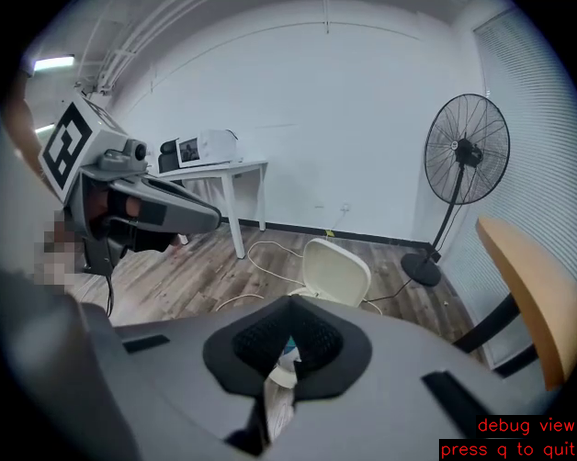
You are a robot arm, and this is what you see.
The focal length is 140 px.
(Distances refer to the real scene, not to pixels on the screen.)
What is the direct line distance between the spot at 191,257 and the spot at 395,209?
The spot at 191,257 and the spot at 395,209 are 7 feet apart.
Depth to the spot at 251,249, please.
The distance between the lens and the spot at 251,249 is 4 feet.
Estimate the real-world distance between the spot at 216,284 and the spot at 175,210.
A straight line from the spot at 216,284 to the spot at 175,210 would be 4 feet long.
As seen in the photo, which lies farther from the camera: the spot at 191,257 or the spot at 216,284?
Comparing the spot at 216,284 and the spot at 191,257, the more distant object is the spot at 191,257.
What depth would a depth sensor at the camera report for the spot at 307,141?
Relative to the camera, the spot at 307,141 sits at a depth of 4 feet.
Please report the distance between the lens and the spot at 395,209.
The photo places the spot at 395,209 at a depth of 4 feet.
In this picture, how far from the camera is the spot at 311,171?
Seen from the camera, the spot at 311,171 lies at a depth of 4 feet.
